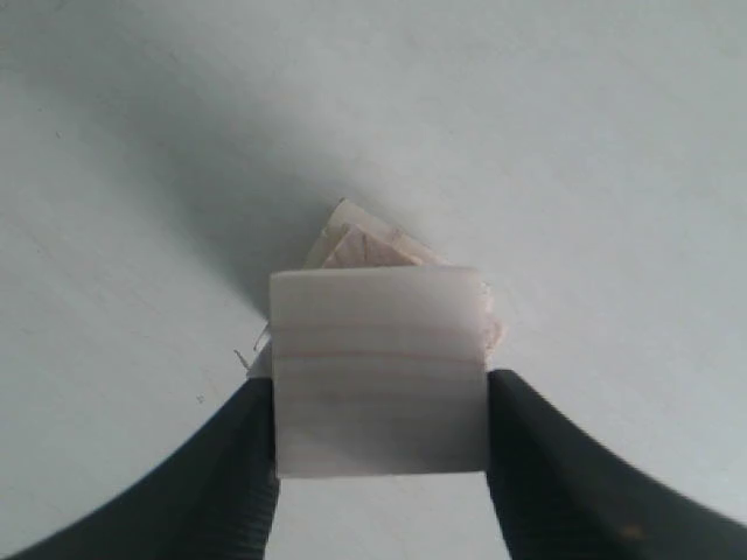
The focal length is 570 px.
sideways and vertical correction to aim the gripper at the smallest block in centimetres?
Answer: left by 0.0 cm; up by 1.6 cm
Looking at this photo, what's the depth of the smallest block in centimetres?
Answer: around 11.2 cm
